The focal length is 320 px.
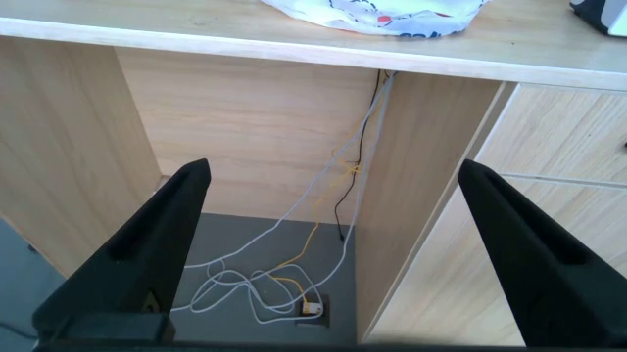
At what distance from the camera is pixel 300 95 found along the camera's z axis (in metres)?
0.790

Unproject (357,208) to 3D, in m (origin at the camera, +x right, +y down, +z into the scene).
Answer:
(0.140, 0.096, 1.056)

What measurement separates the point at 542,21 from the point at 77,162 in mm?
818

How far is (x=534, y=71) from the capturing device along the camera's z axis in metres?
0.273

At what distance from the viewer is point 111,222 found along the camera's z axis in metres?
0.783

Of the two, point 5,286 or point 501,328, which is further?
point 5,286

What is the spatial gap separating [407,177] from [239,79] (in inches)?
18.42

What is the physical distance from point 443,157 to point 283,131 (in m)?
0.532

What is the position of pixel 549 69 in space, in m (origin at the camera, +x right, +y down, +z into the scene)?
(0.201, -0.094, 0.271)

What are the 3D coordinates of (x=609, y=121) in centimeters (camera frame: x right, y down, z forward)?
(26.6, -5.2, 28.5)

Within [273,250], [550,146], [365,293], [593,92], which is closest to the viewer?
[593,92]

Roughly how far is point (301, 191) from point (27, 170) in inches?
26.54

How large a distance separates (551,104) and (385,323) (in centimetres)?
55.4

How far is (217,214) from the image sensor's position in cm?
114.1

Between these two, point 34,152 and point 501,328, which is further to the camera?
point 501,328

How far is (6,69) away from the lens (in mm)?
495

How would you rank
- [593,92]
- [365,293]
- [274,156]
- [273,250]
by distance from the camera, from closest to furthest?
1. [593,92]
2. [365,293]
3. [274,156]
4. [273,250]

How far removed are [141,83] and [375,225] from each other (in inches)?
27.06

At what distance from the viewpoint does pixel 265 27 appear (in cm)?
29.8

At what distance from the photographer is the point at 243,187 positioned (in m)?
1.048

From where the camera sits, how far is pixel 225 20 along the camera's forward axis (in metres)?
0.308

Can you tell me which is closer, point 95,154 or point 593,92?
point 593,92

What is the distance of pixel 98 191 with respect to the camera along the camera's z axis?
0.723 meters
